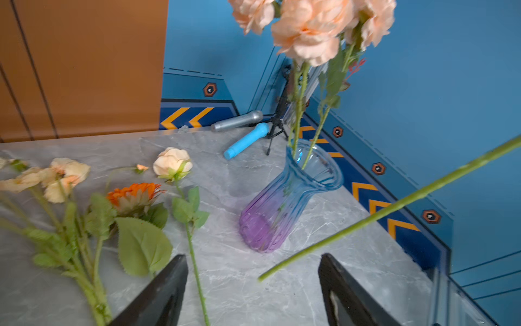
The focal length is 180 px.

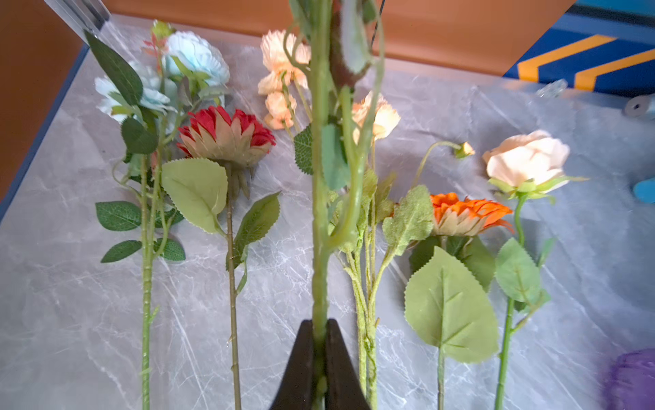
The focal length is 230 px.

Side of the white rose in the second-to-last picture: left.
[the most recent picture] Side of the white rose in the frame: right.
